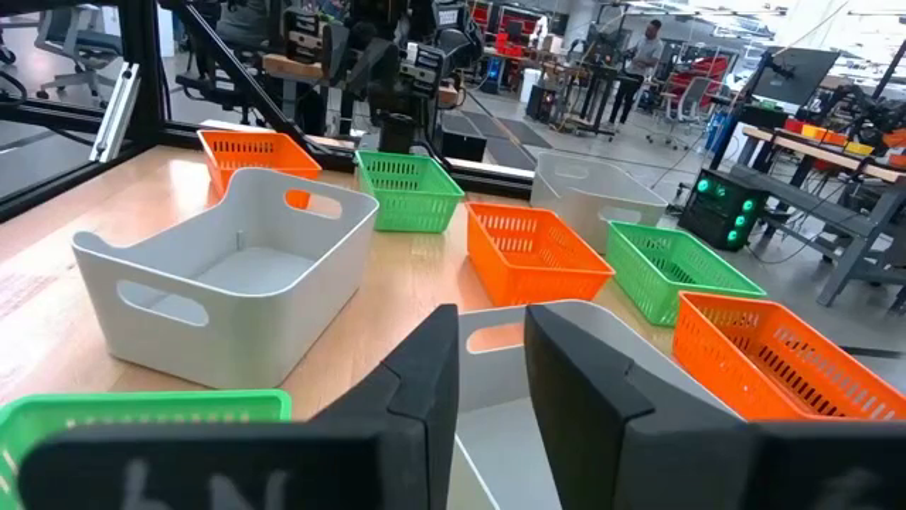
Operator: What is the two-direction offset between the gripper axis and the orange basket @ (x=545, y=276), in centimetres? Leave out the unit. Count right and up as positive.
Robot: (7.2, -10.7)
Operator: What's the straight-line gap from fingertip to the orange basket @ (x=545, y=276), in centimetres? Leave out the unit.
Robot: 31.3
